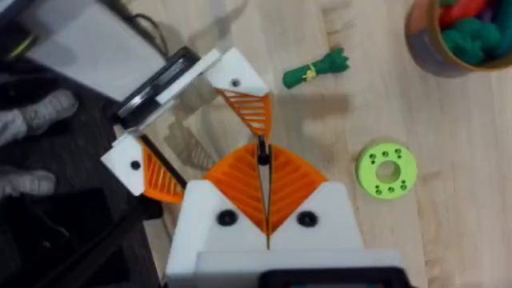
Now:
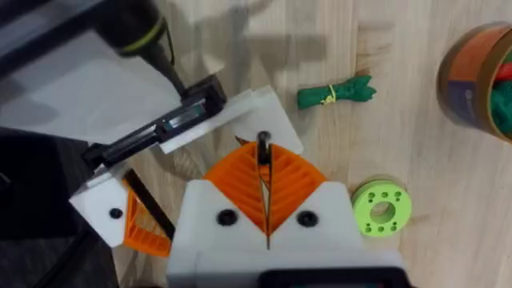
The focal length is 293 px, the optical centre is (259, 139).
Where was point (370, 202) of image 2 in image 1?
[372, 163]
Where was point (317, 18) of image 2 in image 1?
[285, 12]
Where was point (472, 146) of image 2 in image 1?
[461, 94]
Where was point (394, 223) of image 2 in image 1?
[403, 181]
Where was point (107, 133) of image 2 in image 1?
[114, 86]
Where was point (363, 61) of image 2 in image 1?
[334, 37]
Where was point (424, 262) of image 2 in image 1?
[450, 222]
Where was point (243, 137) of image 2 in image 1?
[219, 85]
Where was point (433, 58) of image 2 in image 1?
[396, 22]
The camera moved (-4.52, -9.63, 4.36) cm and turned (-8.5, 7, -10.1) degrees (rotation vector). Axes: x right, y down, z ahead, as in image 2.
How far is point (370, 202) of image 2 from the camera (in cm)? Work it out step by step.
Same point in image 1: (372, 163)
Lens distortion: small
With the camera's turn undone = (372, 163) rotated by (8.5, -7, 10.1) degrees = (330, 135)
Parallax in y = 135 - 202 = -67 px
Pixels from centre = 135 - 139 = -4 px
Depth = (focal length × move down - pixels from centre × move ahead) / parallax = (293 × (-9.63) - (-4) × 4.36) / (-67) = (-2821.59 - (-17.44)) / (-67) = -2804.15 / (-67) = 41.9 cm
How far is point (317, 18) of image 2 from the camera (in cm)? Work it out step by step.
Same point in image 1: (285, 12)
Lens distortion: small
With the camera's turn undone = (285, 12) rotated by (8.5, -7, 10.1) degrees = (277, -38)
Parallax in y = -38 - 18 = -56 px
Pixels from centre = -38 - 139 = -177 px
Depth = (focal length × move down - pixels from centre × move ahead) / parallax = (293 × (-9.63) - (-177) × 4.36) / (-56) = (-2821.59 - (-771.72)) / (-56) = -2049.87 / (-56) = 36.6 cm
